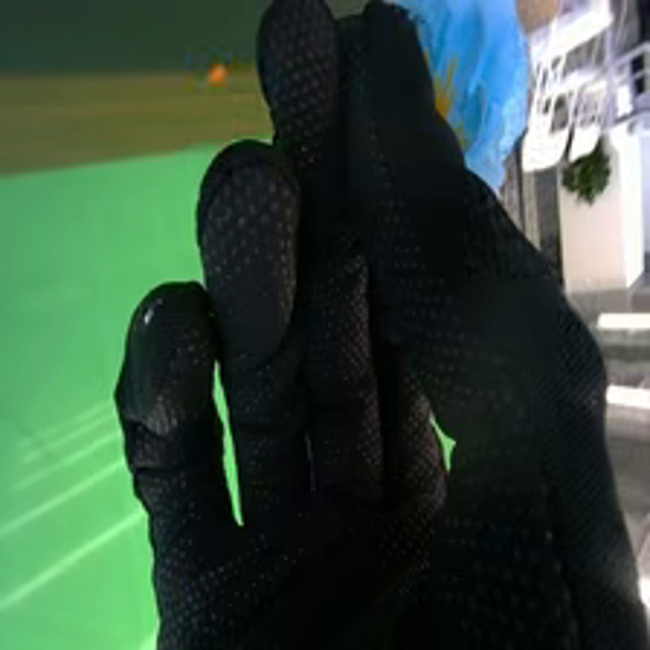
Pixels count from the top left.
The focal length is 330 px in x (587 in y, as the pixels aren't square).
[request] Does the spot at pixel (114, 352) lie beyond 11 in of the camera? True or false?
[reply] True
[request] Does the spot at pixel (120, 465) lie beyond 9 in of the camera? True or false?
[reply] True
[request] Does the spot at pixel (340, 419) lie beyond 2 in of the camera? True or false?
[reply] True
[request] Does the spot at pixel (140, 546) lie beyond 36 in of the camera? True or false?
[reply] False
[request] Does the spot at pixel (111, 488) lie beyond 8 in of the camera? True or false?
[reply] True
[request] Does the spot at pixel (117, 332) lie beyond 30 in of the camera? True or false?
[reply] False
